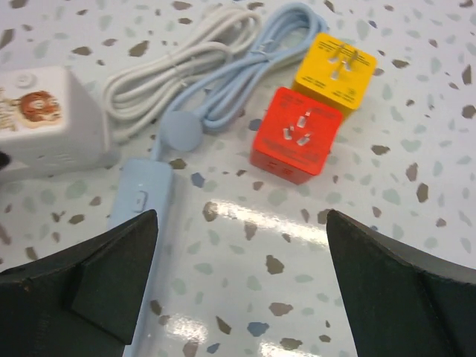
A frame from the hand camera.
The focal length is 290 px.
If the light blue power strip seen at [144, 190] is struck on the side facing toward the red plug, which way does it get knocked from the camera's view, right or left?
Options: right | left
left
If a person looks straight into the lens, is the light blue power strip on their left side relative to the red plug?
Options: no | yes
no
